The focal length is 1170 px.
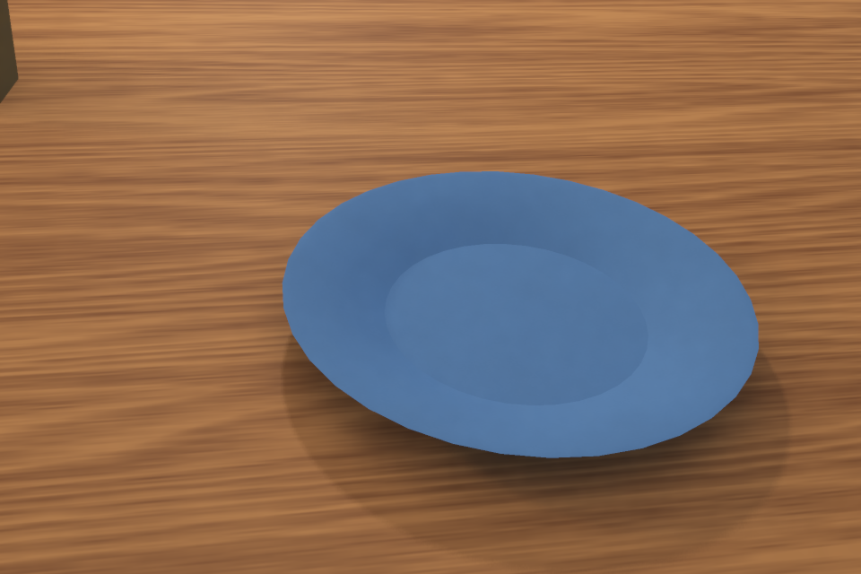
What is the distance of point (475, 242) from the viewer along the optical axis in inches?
19.55

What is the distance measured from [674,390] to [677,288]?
0.07m

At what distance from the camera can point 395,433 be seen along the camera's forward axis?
1.326 feet

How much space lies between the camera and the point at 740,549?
37.3 cm

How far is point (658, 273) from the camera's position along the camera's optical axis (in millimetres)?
478

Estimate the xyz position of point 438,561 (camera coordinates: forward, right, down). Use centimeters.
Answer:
(35.9, 0.2, 8.4)

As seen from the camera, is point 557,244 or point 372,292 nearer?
point 372,292

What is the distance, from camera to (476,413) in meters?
0.40

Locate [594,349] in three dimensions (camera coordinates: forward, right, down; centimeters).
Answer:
(44.4, 6.2, 2.4)

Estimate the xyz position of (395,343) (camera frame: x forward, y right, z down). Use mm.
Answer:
(438, -13, 21)

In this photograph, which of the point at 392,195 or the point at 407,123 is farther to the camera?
the point at 407,123

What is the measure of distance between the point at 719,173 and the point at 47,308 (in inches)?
12.52

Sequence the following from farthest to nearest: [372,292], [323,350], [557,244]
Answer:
1. [557,244]
2. [372,292]
3. [323,350]

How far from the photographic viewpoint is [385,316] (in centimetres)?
45.1

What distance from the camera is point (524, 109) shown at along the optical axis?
61.0 cm

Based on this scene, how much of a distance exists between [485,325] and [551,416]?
60mm

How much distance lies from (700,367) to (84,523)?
0.22 meters

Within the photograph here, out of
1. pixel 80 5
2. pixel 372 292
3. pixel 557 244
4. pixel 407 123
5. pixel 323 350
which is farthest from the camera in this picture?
pixel 80 5

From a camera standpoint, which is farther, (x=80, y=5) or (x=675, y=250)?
(x=80, y=5)

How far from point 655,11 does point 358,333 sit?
39.3cm

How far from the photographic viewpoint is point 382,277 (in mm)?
468

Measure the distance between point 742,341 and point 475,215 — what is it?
0.421ft

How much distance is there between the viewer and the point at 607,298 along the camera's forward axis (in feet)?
1.55
